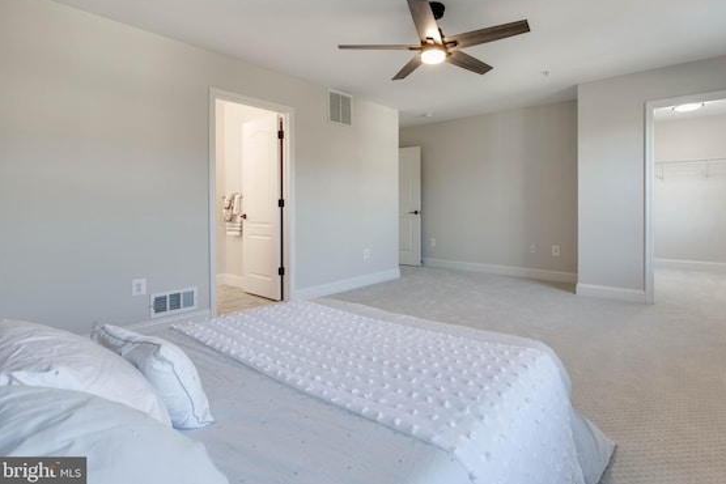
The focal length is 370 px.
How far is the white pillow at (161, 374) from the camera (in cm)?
91.2
